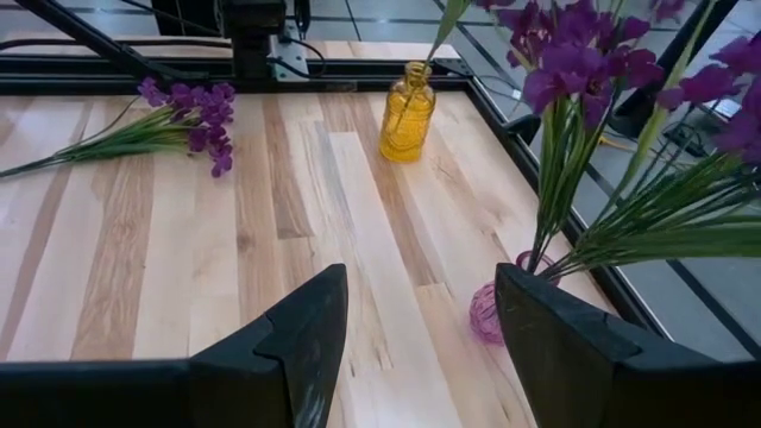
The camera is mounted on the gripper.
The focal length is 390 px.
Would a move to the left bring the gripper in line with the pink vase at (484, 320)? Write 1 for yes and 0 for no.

0

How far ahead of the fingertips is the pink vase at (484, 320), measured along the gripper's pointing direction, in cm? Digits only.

20.6

